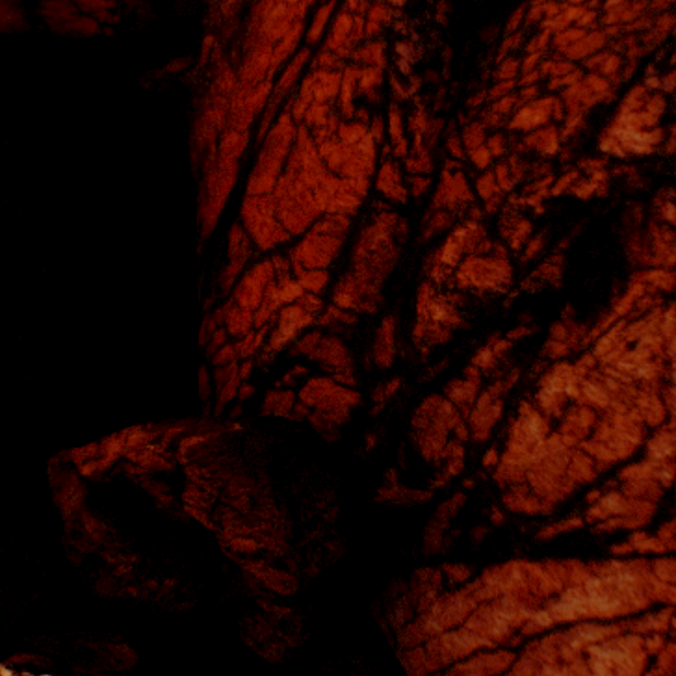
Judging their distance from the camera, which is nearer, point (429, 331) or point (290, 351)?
point (429, 331)

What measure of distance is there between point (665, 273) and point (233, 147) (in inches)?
371

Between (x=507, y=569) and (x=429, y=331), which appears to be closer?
(x=429, y=331)

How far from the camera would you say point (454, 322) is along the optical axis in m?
8.93

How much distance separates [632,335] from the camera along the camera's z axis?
26.6 ft

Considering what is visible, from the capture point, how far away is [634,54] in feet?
23.9

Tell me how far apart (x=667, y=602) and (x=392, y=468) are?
185 inches

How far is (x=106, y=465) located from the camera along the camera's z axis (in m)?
9.75

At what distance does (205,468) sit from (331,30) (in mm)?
7700

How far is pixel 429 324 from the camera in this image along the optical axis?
900 centimetres

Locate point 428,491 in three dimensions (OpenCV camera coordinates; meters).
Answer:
(1.61, 2.61, 10.48)

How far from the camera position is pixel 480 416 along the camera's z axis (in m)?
9.63

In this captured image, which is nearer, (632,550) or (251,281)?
(632,550)

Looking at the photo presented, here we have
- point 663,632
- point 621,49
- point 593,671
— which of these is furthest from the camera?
point 593,671

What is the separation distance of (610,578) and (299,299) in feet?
22.1

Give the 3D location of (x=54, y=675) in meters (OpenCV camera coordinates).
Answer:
(-3.58, 4.31, 8.89)

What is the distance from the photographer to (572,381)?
28.8 feet

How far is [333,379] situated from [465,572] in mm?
4115

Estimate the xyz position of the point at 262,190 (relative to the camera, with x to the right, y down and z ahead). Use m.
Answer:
(-1.39, -2.86, 11.45)

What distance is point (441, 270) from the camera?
877 centimetres

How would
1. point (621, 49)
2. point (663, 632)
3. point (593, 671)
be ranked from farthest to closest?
point (593, 671) → point (663, 632) → point (621, 49)

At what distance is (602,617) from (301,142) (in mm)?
9338

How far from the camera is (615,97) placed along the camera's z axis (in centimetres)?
739
